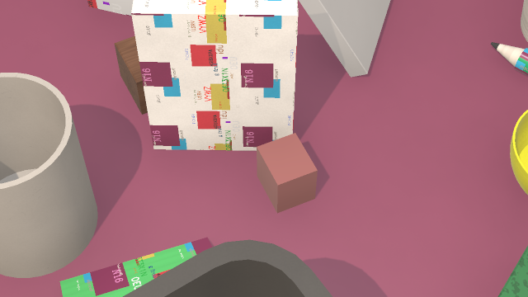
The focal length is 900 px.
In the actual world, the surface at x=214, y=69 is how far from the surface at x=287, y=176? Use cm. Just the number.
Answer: 7
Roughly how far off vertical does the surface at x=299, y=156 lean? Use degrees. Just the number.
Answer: 90
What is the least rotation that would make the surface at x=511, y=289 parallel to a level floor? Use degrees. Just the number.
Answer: 0
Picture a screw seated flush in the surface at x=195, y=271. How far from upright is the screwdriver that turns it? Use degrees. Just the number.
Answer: 0
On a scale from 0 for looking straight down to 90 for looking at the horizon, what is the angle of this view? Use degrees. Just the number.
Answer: 36
